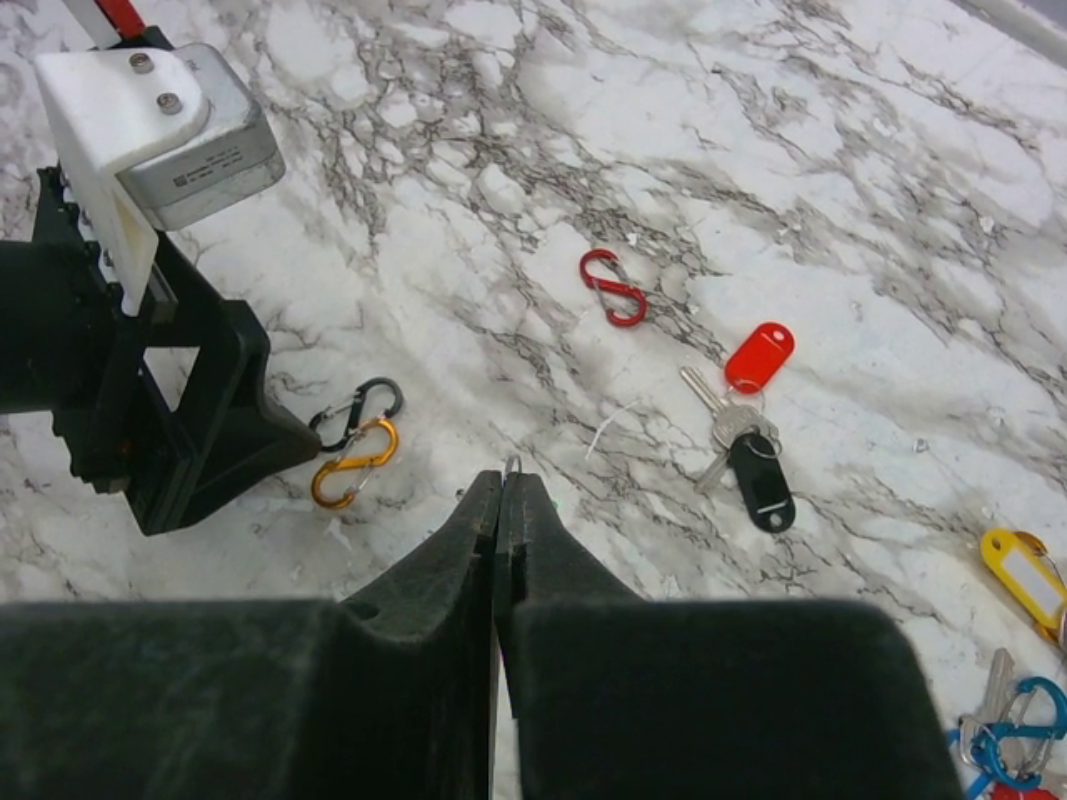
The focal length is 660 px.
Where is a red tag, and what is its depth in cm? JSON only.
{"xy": [764, 350], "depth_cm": 34.0}
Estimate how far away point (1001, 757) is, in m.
0.264
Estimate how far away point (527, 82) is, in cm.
42.2
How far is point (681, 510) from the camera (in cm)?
31.2
